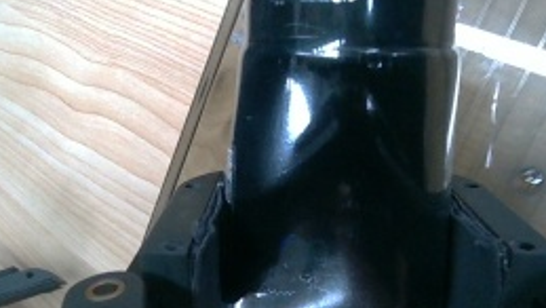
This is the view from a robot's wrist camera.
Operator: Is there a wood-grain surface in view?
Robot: Yes, there's a light wood-grain surface on the left.
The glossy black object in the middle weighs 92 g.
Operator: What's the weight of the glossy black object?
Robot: 92 g
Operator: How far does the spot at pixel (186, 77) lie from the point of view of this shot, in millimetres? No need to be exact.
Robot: 210mm.
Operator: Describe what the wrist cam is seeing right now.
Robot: A large glossy black object fills the middle of the frame, with dark gripper parts on both sides of its lower half. Behind it are a pale wood-grain surface on the left and a shiny, brownish, see-through-looking surface on the right.
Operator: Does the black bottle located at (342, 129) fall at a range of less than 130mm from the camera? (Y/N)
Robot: Y.
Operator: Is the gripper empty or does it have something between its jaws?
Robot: Something between its jaws
